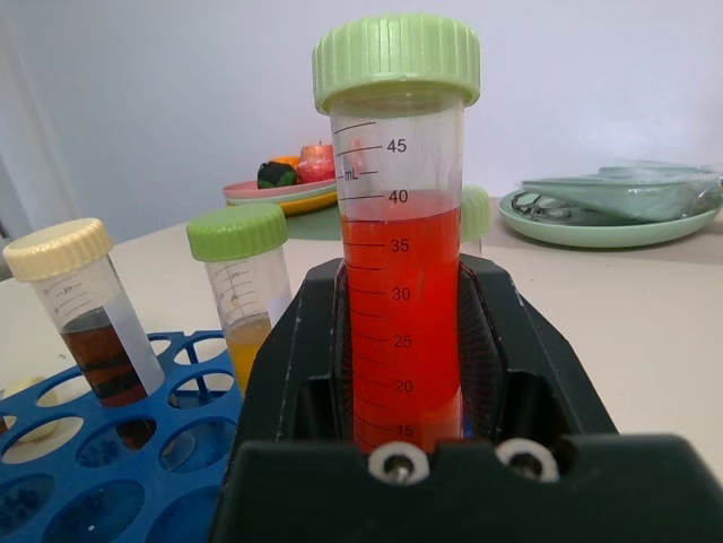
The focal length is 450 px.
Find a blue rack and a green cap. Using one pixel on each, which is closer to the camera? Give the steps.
Blue rack: pixel (94, 491), depth ≈ 13.3 cm
Green cap: pixel (418, 48), depth ≈ 7.1 cm
Compare the depths: 7.1 < 13.3
Answer: green cap
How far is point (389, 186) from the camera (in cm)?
8.0
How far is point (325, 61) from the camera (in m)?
0.076
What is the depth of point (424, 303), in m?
0.086
